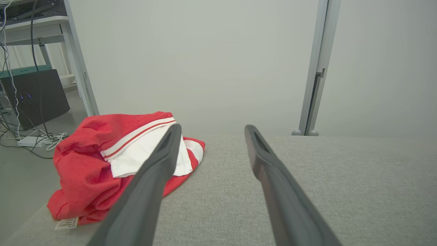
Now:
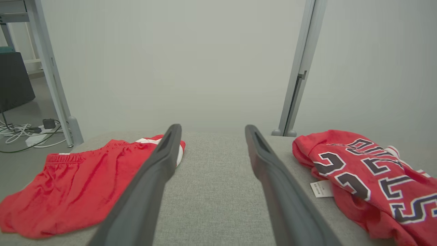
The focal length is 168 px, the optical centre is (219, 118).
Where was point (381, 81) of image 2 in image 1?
[408, 75]
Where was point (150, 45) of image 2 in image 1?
[170, 55]
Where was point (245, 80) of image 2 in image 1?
[262, 81]
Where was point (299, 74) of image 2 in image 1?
[317, 72]
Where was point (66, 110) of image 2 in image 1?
hidden
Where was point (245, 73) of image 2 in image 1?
[261, 75]
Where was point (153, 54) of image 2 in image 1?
[173, 63]
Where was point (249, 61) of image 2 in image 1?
[264, 63]
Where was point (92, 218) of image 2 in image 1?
hidden
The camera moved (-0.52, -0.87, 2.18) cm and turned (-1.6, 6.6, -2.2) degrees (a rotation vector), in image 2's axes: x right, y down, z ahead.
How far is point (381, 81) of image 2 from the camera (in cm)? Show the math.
Match in image 1: (408, 75)
Lens distortion: too large to triangulate
Estimated depth ≈ 65.0 cm
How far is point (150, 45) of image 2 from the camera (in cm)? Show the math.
Match in image 1: (170, 55)
Lens distortion: small
Without the rotation = (170, 55) rotated by (1.6, -6.6, 2.2) degrees = (150, 45)
Parallax in x = 150 - 150 = 0 px, too small to triangulate
Estimated depth ≈ 64.1 cm
